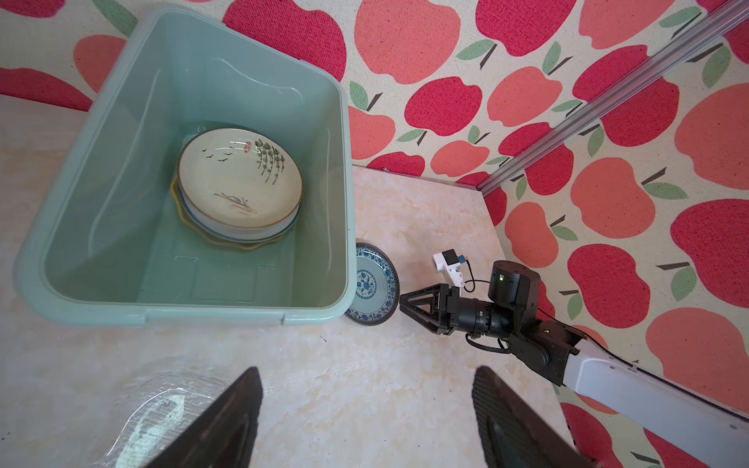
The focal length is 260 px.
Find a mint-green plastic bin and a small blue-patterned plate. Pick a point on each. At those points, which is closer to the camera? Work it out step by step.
Mint-green plastic bin: at (113, 264), depth: about 27.3 cm
Small blue-patterned plate: at (378, 286), depth: about 52.6 cm
Compare the depths: 27.3 < 52.6
Answer: mint-green plastic bin
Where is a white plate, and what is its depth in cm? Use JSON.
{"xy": [238, 174], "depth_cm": 43.5}
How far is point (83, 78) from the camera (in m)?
0.373
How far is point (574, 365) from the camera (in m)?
0.355
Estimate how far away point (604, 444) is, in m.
0.627
